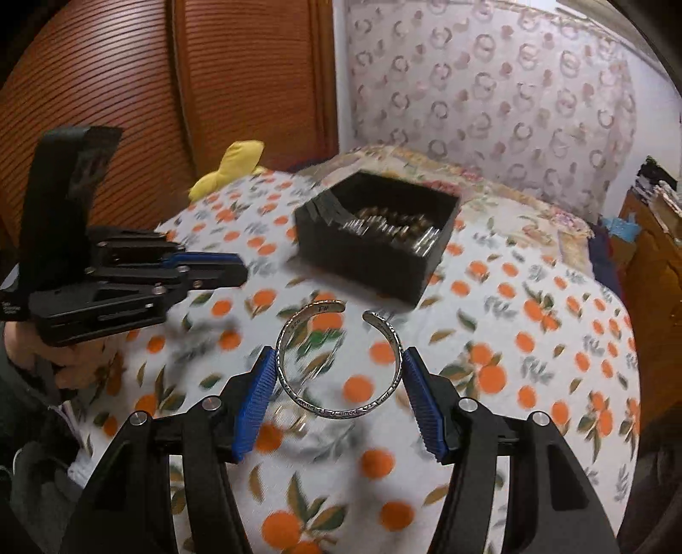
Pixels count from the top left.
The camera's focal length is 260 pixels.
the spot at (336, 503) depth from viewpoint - 12 cm.
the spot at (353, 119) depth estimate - 196 cm.
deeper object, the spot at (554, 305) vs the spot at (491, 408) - The spot at (554, 305).
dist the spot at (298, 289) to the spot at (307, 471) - 16 cm.
